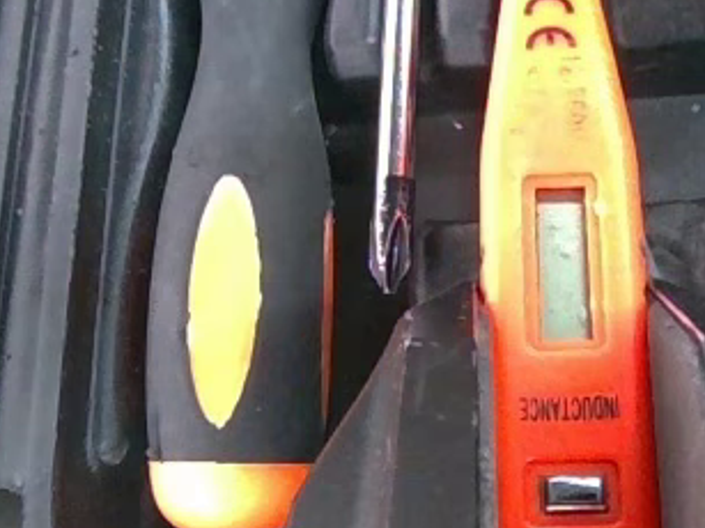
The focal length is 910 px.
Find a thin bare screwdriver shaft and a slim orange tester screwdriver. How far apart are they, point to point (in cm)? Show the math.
Thin bare screwdriver shaft: pixel (403, 12), depth ≈ 12.0 cm
Slim orange tester screwdriver: pixel (566, 290), depth ≈ 9.1 cm
Offset across the image ≈ 4.1 cm
Depth offset = 12.0 − 9.1 = 2.9 cm
Total distance = √(offset across the image² + depth offset²) = √(4.1² + 2.9²) = 5.0 cm
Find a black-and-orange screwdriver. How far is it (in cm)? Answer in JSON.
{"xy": [230, 290], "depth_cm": 11.4}
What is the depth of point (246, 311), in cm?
11.3
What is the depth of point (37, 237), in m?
0.119
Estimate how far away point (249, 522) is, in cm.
11.1
